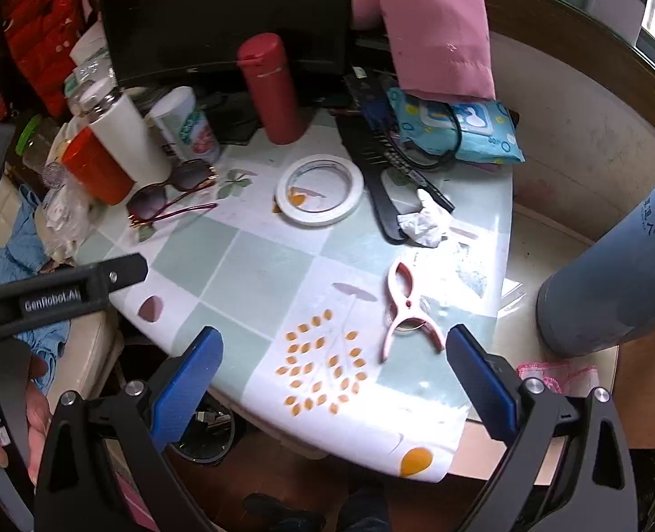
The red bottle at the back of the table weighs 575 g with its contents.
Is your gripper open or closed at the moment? Open
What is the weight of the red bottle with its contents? 575 g
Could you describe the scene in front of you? I'm looking down at a cluttered table with a checked, leaf-patterned cover. Bottles, cups and a dark screen stand towards the back, while small things such as sunglasses, a roll of tape and a crumpled white tissue lie nearer the middle. My two blue-padded gripper fingers are at the near side.
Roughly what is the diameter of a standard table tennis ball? 40 mm
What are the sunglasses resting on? The sunglasses are resting on the patterned tablecloth.
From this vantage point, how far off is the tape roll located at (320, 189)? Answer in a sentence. As far as I can tell, the tape roll located at (320, 189) is 13.0 in from the camera.
